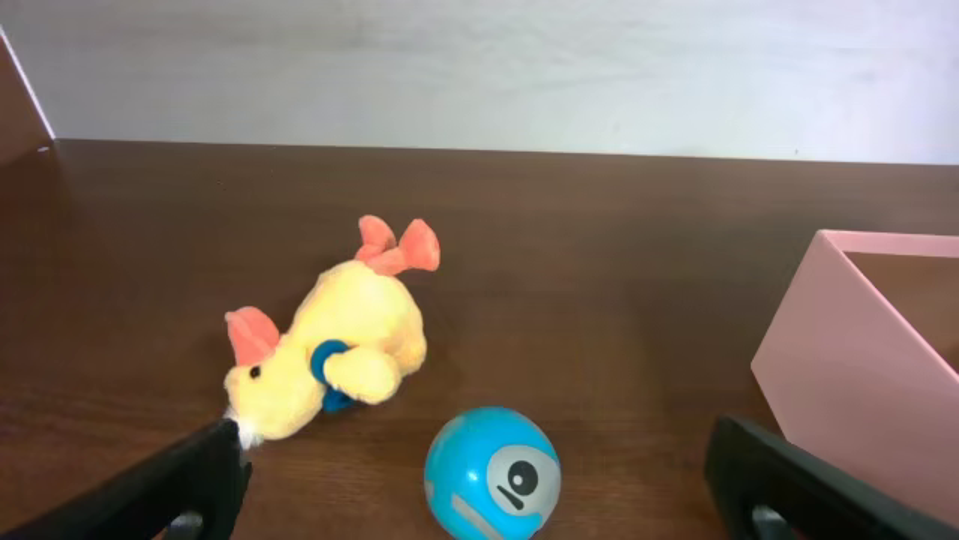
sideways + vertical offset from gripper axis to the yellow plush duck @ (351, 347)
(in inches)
Left by 2.7 in and down by 3.1 in.
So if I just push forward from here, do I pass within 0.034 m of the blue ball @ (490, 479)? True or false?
False.
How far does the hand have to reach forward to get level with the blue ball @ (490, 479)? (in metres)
About 0.061 m.
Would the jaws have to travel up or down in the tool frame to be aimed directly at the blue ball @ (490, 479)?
Down.
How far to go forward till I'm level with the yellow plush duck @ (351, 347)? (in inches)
About 5.7 in.
